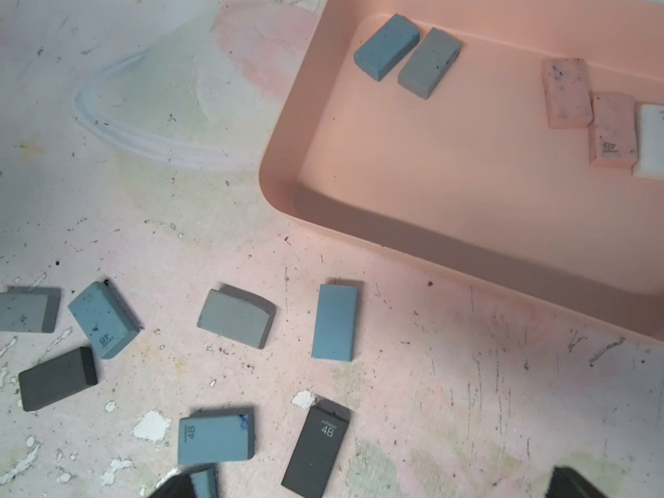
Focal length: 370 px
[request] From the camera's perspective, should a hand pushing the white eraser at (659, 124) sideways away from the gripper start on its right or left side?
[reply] Left
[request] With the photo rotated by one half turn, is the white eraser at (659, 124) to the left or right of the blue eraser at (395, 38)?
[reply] Left
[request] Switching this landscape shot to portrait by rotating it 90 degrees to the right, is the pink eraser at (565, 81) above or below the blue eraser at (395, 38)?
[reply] Below
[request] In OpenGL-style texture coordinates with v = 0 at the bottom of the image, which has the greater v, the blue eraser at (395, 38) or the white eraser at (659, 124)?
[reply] The blue eraser
